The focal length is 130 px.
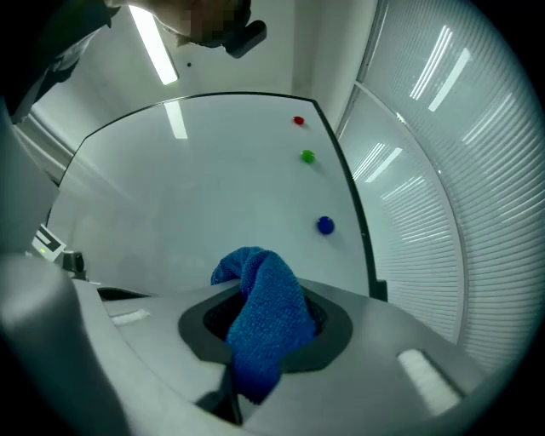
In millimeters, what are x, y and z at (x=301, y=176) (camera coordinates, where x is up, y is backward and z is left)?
(80, -253, -57)

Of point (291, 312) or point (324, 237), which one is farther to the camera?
point (324, 237)

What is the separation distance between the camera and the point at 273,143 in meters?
0.275

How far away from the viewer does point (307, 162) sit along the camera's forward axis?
0.269 metres

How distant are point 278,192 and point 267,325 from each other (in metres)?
0.208

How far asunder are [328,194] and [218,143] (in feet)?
0.868

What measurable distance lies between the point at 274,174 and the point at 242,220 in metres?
0.110

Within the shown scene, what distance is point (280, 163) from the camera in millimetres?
258

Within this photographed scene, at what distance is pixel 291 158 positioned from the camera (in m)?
0.266

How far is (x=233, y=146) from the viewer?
10.09 inches

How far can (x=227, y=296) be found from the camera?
0.069 m

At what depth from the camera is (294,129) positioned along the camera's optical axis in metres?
0.305

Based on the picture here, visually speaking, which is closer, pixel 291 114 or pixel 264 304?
pixel 264 304

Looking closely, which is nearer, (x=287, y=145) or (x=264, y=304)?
(x=264, y=304)

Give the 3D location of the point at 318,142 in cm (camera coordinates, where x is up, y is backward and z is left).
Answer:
(19.4, -30.2, -12.0)

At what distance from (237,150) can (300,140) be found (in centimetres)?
15.9

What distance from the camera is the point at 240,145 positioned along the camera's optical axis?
10.25 inches

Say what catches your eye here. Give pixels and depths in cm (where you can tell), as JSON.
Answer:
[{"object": "small round red magnet", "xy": [298, 122], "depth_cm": 31.5}, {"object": "large white whiteboard", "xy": [195, 186]}, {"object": "white slatted blinds", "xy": [443, 186]}]
